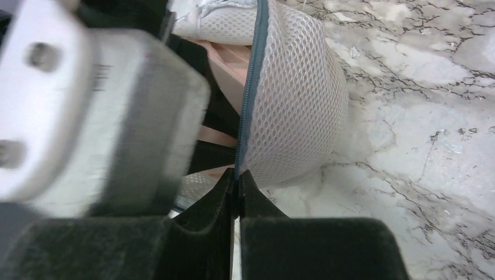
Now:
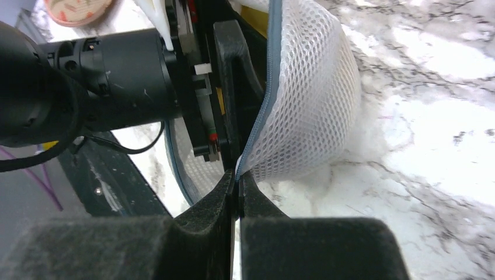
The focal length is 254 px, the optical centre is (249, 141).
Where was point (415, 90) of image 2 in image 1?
[394, 95]
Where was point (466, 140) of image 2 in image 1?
[441, 139]
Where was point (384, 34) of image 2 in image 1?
[364, 45]
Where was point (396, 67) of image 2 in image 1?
[376, 76]
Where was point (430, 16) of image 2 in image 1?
[404, 29]
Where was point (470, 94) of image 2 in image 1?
[442, 98]
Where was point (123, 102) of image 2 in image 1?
moved
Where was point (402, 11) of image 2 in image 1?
[379, 26]
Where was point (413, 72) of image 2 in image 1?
[391, 79]
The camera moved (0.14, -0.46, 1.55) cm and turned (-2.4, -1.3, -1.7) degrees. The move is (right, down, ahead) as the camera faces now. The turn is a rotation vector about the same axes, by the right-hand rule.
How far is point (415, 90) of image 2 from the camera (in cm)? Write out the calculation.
Same point in image 1: (394, 95)
Lens distortion: small
With the camera's turn undone = (394, 95) rotated by (2.4, 1.3, 1.7) degrees = (404, 88)
Shift in x = 404 − 415 = -11 px
Pixels from centre = 404 − 249 = 155 px
Depth = (focal length × move right − pixels from centre × move ahead) ÷ shift = (254 × 0.14 − 155 × 1.55) ÷ (-11) = (35.56 − 240.25) ÷ (-11) = -204.69 ÷ (-11) = 18.6 cm
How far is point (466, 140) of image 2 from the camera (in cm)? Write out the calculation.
Same point in image 1: (441, 139)
Lens distortion: small
With the camera's turn undone = (441, 139) rotated by (2.4, 1.3, 1.7) degrees = (450, 134)
Shift in x = 450 − 466 = -16 px
Pixels from centre = 450 − 249 = 201 px
Depth = (focal length × move right − pixels from centre × move ahead) ÷ shift = (254 × 0.14 − 201 × 1.55) ÷ (-16) = (35.56 − 311.55) ÷ (-16) = -275.99 ÷ (-16) = 17.2 cm
